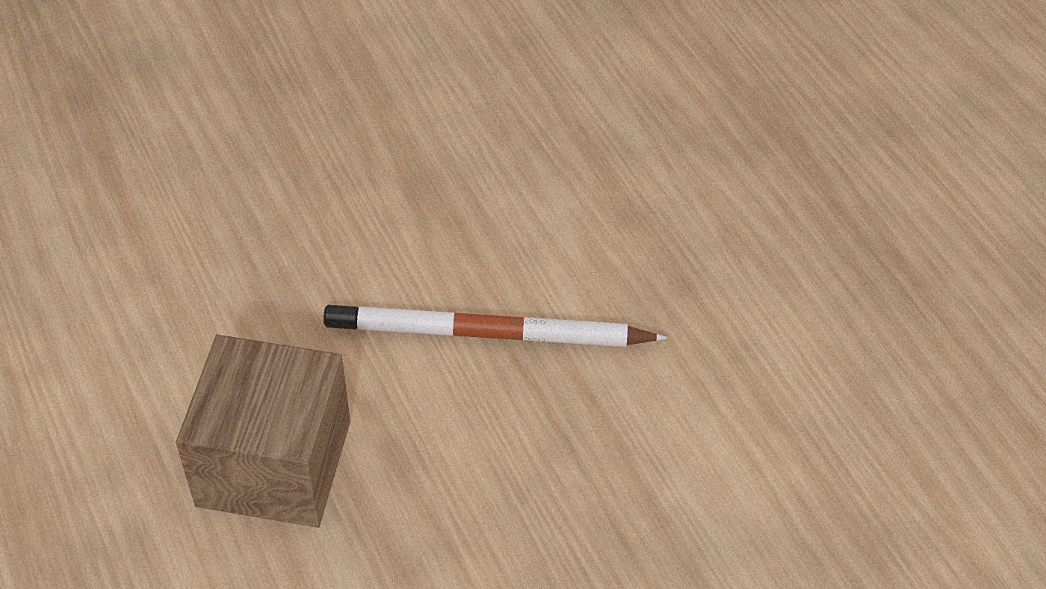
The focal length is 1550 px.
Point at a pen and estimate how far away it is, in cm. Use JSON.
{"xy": [486, 326], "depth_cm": 65.2}
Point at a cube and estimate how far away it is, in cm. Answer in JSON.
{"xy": [265, 430], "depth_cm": 57.0}
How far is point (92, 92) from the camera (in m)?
0.744
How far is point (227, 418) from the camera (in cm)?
57.3
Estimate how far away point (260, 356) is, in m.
0.590
